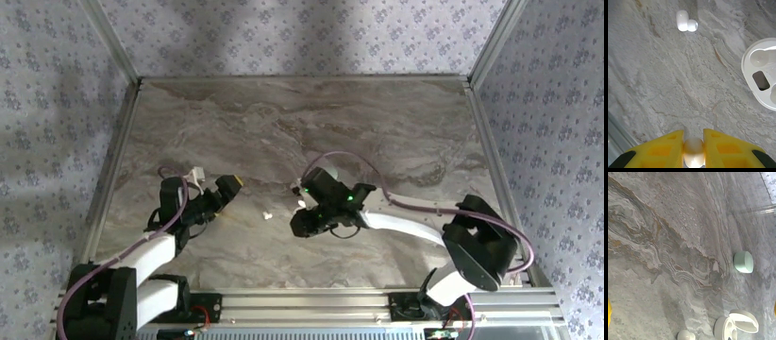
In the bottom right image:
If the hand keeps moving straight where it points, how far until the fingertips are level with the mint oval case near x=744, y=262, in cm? Looks like 20.1 centimetres.
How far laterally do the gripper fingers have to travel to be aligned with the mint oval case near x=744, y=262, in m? It comes to 0.101 metres to the right.
